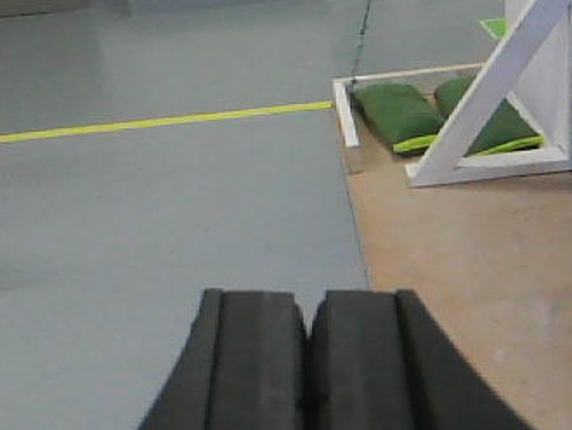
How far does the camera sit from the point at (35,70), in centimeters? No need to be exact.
It's about 354 cm away.
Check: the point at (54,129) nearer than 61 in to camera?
nope
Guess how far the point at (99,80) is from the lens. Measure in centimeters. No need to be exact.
Roughly 330 cm.
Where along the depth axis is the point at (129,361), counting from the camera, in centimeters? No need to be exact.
The camera is 171 cm from the point at (129,361).
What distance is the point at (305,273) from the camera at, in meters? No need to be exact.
That's 1.91 m.
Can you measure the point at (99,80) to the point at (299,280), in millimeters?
The distance is about 1732 mm.
